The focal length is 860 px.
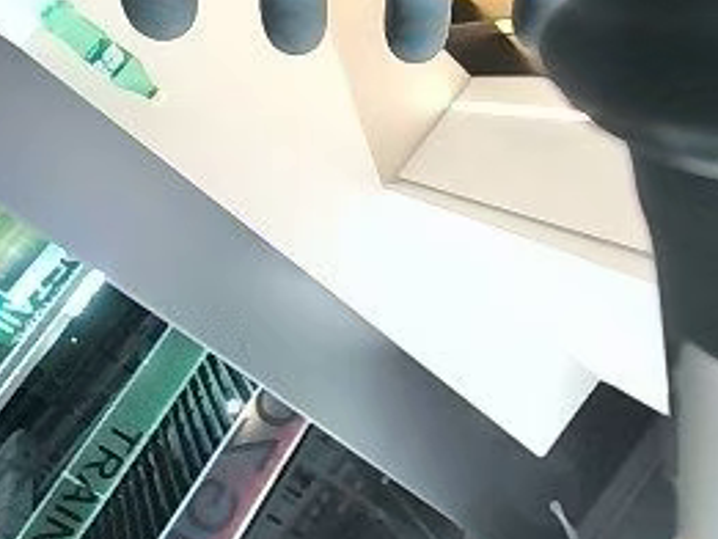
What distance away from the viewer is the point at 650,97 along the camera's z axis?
0.07 metres

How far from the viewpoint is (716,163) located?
6.6cm

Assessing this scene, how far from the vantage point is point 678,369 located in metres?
0.09

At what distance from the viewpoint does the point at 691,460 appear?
95 millimetres
